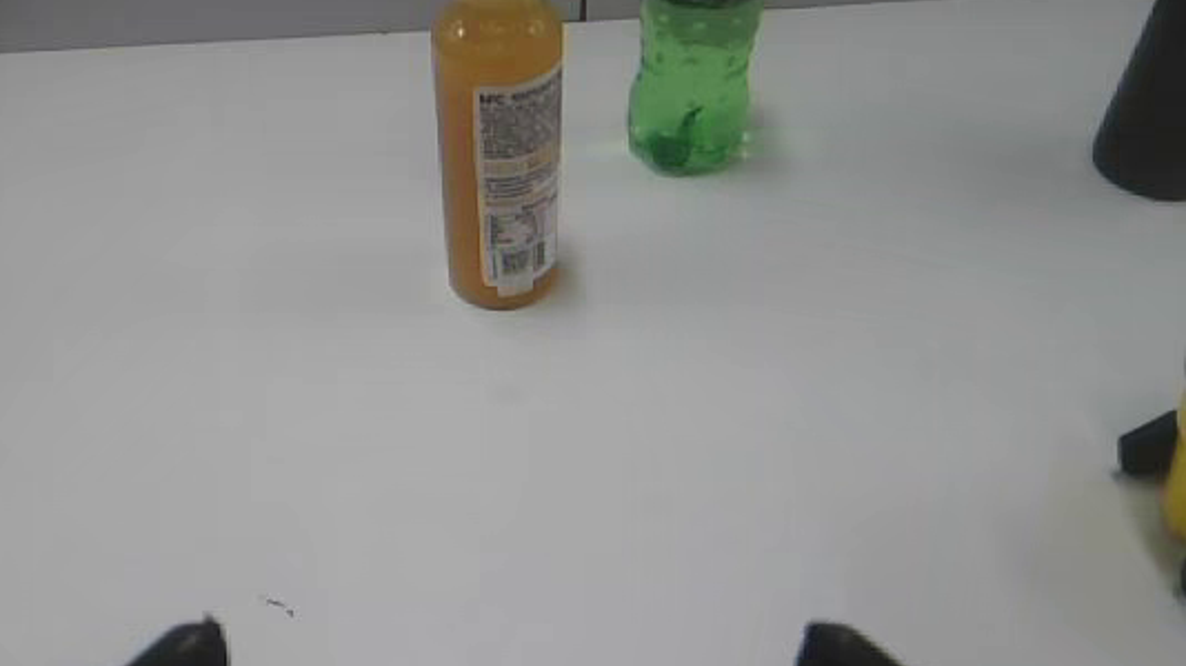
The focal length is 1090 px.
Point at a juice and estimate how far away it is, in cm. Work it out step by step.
Location: (700, 47)
Endpoints: (640, 38), (753, 47)
Apparent size = √((753 − 640)² + (47 − 38)²) = 113 px
Actual size ≈ 5.5 cm
Depth = focal length × actual size / apparent size = 1090 × 5.5 / 113 = 53.1 cm
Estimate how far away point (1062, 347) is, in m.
0.48
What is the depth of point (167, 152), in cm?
59.3
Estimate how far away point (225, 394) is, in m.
0.47
